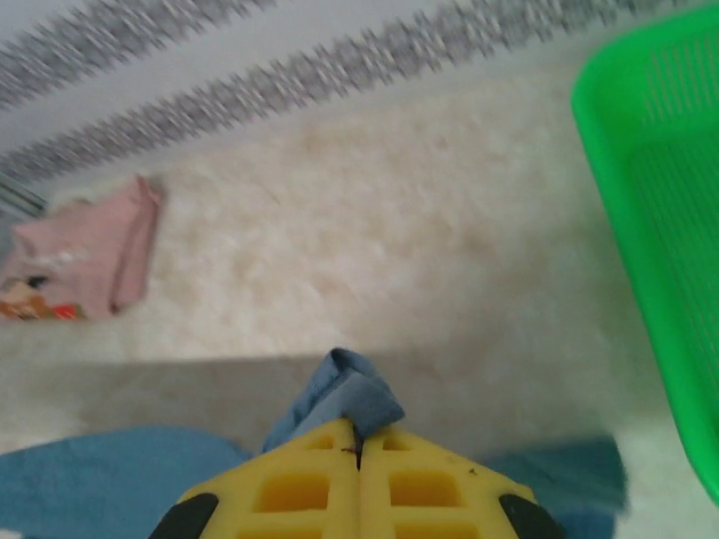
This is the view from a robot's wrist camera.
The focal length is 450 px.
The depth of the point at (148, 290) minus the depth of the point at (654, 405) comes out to 0.277m.
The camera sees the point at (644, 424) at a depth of 0.321m.
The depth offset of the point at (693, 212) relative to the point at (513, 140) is -0.109m.
